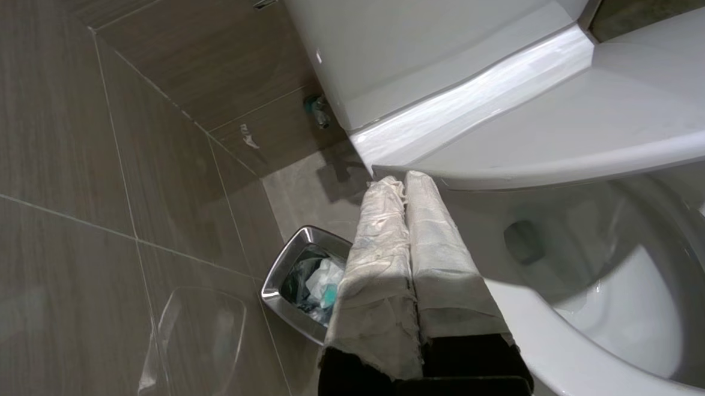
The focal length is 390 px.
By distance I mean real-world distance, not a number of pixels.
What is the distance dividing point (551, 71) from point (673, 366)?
0.429 metres

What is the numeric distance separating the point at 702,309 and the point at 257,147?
35.39 inches

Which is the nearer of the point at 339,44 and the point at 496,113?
the point at 339,44

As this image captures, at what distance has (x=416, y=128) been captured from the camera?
1.925 feet

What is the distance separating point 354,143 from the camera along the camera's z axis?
618 mm

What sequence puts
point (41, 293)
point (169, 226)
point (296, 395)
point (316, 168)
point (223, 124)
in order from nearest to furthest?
point (41, 293), point (169, 226), point (296, 395), point (223, 124), point (316, 168)

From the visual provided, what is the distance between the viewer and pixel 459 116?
0.574 meters

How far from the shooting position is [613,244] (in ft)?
1.956

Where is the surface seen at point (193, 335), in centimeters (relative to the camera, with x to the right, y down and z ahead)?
(-18.6, 16.1, 45.4)

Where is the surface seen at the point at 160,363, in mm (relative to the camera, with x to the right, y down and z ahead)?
(-187, 161, 377)

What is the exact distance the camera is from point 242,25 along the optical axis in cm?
67.4

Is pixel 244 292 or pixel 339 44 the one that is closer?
pixel 339 44

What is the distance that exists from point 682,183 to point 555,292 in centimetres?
24.3

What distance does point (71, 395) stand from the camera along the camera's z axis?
275 mm

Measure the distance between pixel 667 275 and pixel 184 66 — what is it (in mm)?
841

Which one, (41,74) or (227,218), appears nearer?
(41,74)

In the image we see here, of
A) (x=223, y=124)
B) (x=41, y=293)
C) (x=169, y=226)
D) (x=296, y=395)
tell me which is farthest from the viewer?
(x=223, y=124)

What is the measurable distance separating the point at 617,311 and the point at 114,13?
0.865 meters

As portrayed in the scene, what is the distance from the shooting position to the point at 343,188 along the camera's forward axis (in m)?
1.062

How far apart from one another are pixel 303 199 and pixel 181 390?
71.7 centimetres

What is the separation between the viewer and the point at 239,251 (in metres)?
0.729

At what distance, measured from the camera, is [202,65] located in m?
0.714

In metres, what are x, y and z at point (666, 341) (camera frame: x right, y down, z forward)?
(0.423, 0.194, 0.502)
